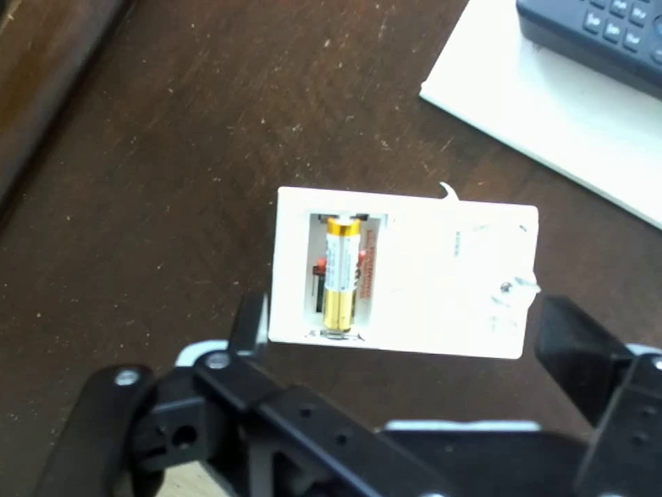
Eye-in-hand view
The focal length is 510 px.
Depth of the point at (196, 155) from the viewer? Give it in centimetres. A rough figure will do. 25
What distance is the white remote at (446, 276) from the camera at? Give it in centimetres. A rough figure will do. 23
If you measured straight from the white remote at (446, 276) to the point at (94, 53) with a ruler, what would you get? Give it in centimetres. A rough figure will do. 20
So how far away from us is the point at (208, 170) in this picture? Give it in centimetres. A rough figure will do. 25
